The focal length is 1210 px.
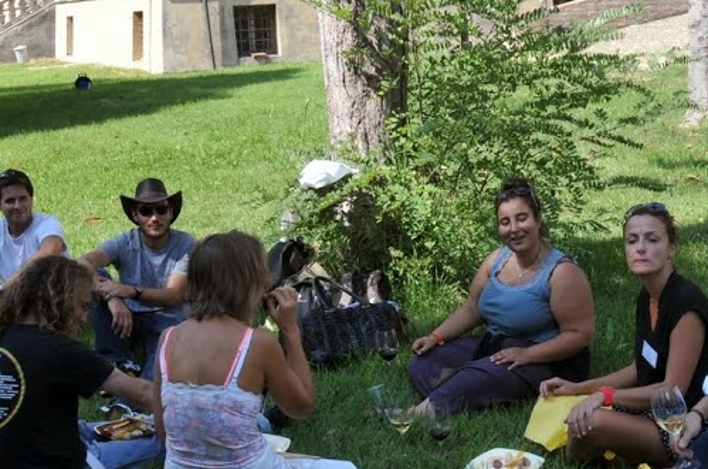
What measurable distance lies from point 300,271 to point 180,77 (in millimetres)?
19746

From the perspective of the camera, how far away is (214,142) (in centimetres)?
1573

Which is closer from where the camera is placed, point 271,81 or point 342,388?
point 342,388

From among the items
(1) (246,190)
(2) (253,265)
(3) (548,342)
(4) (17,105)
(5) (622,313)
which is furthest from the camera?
(4) (17,105)

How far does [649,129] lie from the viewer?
1441cm

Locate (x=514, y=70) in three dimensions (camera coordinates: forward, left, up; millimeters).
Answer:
(7777, -1028, 1046)

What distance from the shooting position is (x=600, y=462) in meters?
5.18

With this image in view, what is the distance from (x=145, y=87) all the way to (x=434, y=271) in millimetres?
17613

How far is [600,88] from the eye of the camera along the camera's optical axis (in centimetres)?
782

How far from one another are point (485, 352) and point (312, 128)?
997 centimetres

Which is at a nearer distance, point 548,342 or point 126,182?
point 548,342

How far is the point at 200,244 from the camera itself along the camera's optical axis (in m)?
4.59

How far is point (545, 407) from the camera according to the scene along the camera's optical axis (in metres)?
5.41

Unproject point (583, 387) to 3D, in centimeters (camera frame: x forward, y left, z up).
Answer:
(544, -105, -70)

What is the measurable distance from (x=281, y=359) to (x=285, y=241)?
8.77 ft

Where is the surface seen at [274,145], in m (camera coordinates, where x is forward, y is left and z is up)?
(14.95, 0.95, 1.07)

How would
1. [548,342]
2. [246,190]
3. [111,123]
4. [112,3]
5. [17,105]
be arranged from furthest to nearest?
[112,3]
[17,105]
[111,123]
[246,190]
[548,342]

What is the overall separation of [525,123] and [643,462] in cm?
321

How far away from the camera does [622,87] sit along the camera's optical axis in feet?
25.9

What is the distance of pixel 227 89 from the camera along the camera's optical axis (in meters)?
22.5

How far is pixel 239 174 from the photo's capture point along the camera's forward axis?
13.2m

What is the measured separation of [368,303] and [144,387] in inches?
89.5

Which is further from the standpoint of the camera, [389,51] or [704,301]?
[389,51]
